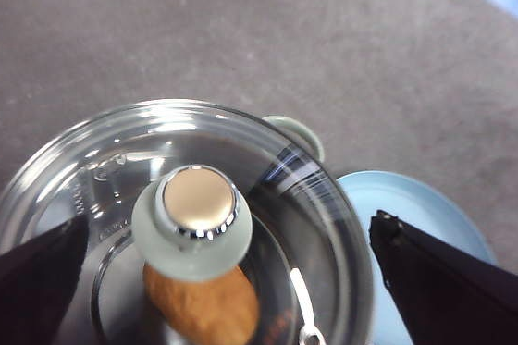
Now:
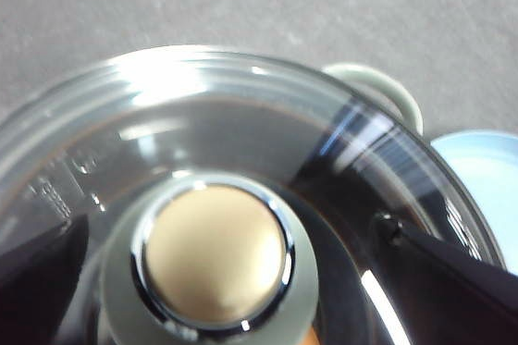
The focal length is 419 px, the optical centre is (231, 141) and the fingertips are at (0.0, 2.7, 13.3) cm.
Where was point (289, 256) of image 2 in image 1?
[236, 210]
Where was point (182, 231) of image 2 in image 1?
[183, 187]
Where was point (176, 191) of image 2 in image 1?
[181, 169]
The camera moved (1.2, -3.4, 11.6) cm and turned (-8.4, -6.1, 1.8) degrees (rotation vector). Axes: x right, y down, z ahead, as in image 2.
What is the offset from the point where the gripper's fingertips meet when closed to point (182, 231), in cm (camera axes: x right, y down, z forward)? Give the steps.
In image 1: (183, 187)
Lens distortion: small
With the camera's turn undone = (183, 187) rotated by (8.4, 6.1, -1.8) degrees = (229, 126)
Disparity in y = 126 - 231 = -105 px
Pixels from centre = 126 - 141 = -15 px
Depth = (focal length · move down - pixels from centre · move ahead) / disparity = (419 · (-3.4) - (-15) · 11.6) / (-105) = (-1424.6 - (-174)) / (-105) = -1250.6 / (-105) = 11.9 cm
Right of the camera = (x - centre x) · depth / focal length = (182 - 231) · 11.9 / 419 = -1.4 cm
Down from the camera = (y - centre y) · depth / focal length = (231 - 141) · 11.9 / 419 = 2.6 cm
Offset = (right, down, depth) - fingertips = (-1.4, 2.6, 11.9) - (0.0, 2.7, 13.3) = (-1.4, -0.1, -1.4) cm
If I closed now, would that point be between the fingertips? yes
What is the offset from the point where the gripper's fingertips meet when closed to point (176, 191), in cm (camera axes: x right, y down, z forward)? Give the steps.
In image 1: (181, 169)
Lens distortion: small
With the camera's turn undone = (181, 169) rotated by (8.4, 6.1, -1.8) degrees = (226, 108)
Disparity in y = 108 - 191 = -83 px
Pixels from centre = 108 - 141 = -33 px
Depth = (focal length · move down - pixels from centre · move ahead) / disparity = (419 · (-3.4) - (-33) · 11.6) / (-83) = (-1424.6 - (-382.8)) / (-83) = -1041.8 / (-83) = 12.6 cm
Right of the camera = (x - centre x) · depth / focal length = (176 - 231) · 12.6 / 419 = -1.7 cm
Down from the camera = (y - centre y) · depth / focal length = (191 - 141) · 12.6 / 419 = 1.5 cm
Offset = (right, down, depth) - fingertips = (-1.7, 1.5, 12.6) - (0.0, 2.7, 13.3) = (-1.7, -1.2, -0.7) cm
If I closed now, would that point be between the fingertips? maybe
